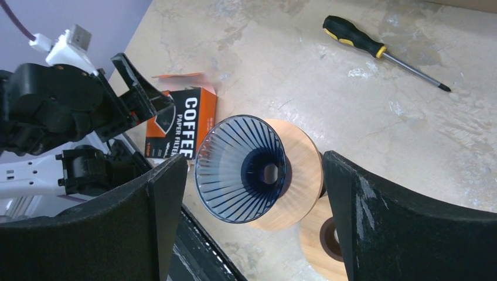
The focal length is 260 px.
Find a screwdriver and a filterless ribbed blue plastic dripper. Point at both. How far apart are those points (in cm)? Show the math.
Screwdriver: at (340, 28), depth ≈ 37.6 cm
Filterless ribbed blue plastic dripper: at (240, 163), depth ≈ 28.3 cm
Difference in the image plane ≈ 24.1 cm
Depth difference = 37.6 - 28.3 = 9.3 cm
Total distance = √(difference in the image plane² + depth difference²) = √(24.1² + 9.3²) = 25.8 cm
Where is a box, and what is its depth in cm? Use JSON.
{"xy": [178, 129], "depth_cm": 46.4}
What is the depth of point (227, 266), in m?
0.44
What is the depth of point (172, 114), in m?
0.48
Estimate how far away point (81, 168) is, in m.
0.45
